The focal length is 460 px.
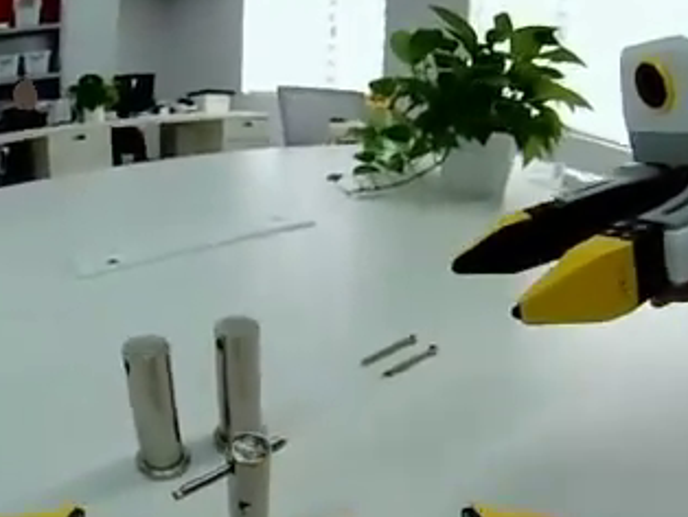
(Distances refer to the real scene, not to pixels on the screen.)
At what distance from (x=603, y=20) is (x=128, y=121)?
307.7cm

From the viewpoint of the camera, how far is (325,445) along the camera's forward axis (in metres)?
0.22

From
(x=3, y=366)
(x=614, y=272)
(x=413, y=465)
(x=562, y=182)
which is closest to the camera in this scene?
(x=614, y=272)

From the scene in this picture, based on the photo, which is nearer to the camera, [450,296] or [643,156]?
[643,156]

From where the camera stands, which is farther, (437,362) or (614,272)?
(437,362)

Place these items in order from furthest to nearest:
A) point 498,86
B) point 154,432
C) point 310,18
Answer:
1. point 310,18
2. point 498,86
3. point 154,432

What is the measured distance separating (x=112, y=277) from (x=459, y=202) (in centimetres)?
59.7

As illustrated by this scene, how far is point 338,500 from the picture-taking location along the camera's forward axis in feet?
0.60

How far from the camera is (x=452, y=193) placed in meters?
0.86

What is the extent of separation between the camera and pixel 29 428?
0.19 metres

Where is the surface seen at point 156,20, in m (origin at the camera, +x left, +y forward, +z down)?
(2.195, 4.970, -3.081)

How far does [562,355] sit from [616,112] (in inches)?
90.48

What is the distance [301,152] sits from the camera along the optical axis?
48.92 inches

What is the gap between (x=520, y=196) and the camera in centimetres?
95.3

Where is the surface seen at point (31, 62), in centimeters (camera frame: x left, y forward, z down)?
(327.2, 392.9, -230.1)

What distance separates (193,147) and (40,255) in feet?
11.07

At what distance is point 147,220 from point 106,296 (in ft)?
0.78

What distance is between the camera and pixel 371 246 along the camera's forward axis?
1.679ft

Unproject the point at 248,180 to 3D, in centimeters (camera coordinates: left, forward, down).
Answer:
(16.9, 82.2, -14.3)

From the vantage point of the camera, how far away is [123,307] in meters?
0.33

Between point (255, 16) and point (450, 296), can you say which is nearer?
point (450, 296)

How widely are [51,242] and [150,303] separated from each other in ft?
0.75

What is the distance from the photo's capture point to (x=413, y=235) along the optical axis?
571 mm
